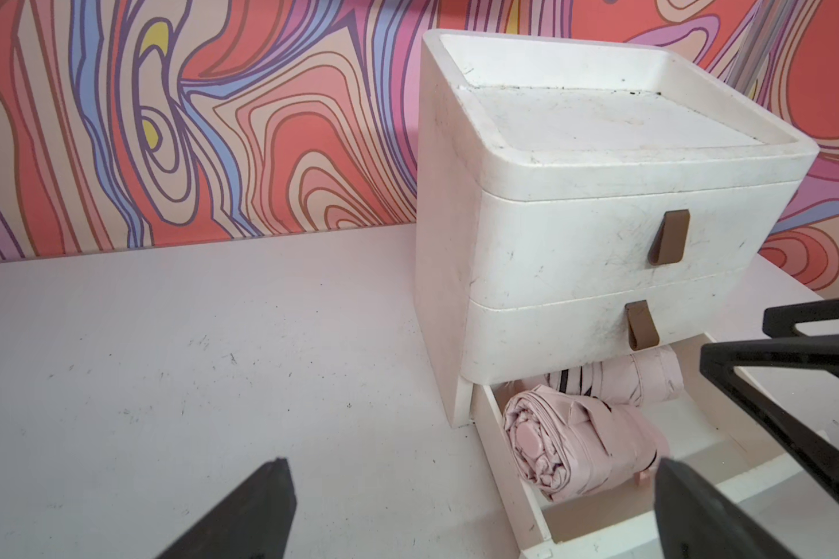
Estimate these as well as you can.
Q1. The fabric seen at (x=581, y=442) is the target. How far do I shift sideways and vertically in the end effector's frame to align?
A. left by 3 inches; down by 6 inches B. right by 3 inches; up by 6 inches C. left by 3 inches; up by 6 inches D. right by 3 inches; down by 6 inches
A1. D

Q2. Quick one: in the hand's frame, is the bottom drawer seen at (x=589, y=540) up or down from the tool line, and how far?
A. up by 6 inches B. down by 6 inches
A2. B

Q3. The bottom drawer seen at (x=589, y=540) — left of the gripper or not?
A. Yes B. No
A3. B

